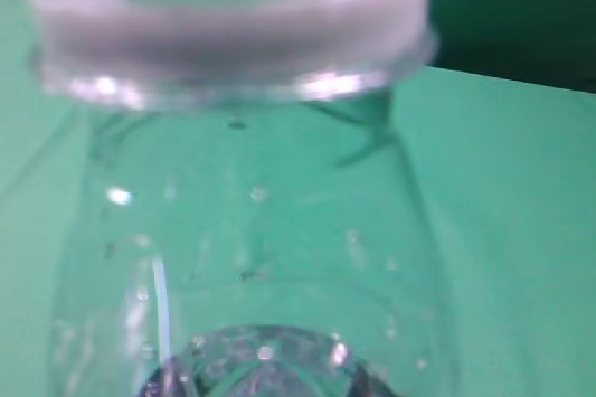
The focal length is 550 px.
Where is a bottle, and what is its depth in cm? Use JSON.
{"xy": [280, 159], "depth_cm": 36.6}
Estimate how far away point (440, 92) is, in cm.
41.3
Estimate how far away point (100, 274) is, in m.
0.303
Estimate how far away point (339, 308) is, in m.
0.288
